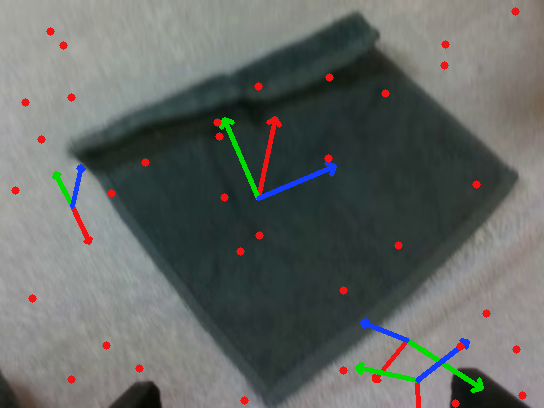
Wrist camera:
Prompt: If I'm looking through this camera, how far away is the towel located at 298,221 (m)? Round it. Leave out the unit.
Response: 0.36

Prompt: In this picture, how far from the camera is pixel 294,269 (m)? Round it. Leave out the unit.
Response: 0.34

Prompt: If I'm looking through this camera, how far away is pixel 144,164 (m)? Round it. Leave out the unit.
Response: 0.35

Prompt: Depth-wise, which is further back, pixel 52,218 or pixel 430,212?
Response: pixel 430,212

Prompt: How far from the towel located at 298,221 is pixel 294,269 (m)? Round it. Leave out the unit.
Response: 0.04

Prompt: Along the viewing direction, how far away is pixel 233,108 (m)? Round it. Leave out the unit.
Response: 0.38

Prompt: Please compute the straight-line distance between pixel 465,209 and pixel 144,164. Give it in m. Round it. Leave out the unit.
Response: 0.24

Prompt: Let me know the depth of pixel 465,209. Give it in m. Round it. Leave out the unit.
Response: 0.39

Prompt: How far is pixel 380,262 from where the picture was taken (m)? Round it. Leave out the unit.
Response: 0.36

